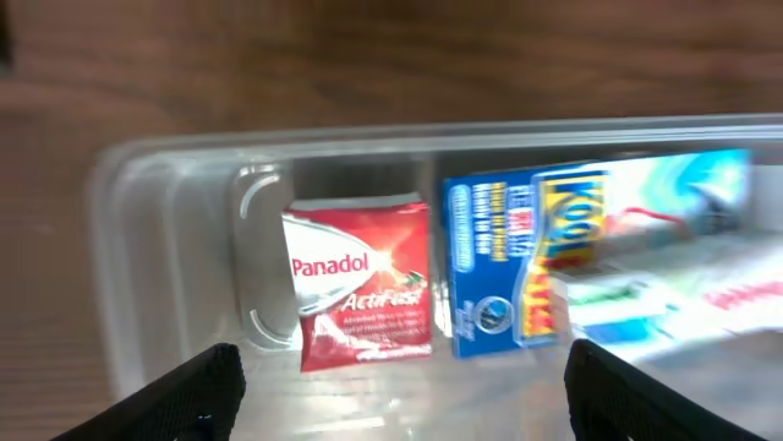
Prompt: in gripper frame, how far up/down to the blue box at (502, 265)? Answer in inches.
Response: Move 1.6 in down.

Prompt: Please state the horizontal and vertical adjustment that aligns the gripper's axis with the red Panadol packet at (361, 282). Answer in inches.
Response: You'd move 0.6 in left and 1.6 in down.

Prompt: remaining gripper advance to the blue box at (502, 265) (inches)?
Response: Around 4.3 in forward.

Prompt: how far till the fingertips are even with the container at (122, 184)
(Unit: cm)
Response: Something like 13.0 cm.

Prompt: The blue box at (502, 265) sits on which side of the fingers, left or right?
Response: Going by the photo, right.

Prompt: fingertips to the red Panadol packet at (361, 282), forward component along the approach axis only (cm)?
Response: 9.2 cm or so.

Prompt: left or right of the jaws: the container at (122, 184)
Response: Left, judging by the image.

